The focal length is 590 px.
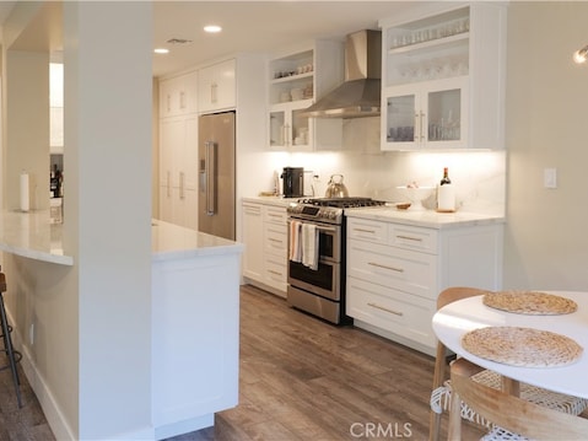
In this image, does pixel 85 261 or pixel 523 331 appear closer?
pixel 523 331

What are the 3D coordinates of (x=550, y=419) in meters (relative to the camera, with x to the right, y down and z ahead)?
(0.61, 0.47, 1.41)

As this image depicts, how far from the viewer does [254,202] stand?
5905mm

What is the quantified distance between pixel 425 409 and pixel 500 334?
4.90 feet

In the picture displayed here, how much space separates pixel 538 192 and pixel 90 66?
2851 millimetres

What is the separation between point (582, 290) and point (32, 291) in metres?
3.25

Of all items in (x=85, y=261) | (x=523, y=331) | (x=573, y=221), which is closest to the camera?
(x=523, y=331)

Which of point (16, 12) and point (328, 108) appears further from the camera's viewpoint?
point (328, 108)

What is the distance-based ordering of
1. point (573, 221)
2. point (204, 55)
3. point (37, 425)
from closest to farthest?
point (37, 425) < point (573, 221) < point (204, 55)

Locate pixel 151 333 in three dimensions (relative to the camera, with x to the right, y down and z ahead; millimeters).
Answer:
(-642, 509, 2680)

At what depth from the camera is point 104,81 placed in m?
2.43

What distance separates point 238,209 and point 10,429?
3.46 meters

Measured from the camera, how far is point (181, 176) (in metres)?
7.20

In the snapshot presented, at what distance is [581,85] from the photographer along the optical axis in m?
3.55

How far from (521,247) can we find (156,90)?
5.51m

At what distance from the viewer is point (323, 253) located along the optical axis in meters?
4.79

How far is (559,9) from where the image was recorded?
144 inches

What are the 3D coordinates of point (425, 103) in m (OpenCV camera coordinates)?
(0.93, -0.82, 4.21)

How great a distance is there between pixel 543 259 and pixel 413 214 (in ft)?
2.98

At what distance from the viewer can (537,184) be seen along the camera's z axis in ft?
12.7

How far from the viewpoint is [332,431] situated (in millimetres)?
2909

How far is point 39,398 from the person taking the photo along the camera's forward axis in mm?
3205

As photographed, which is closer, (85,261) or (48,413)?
(85,261)
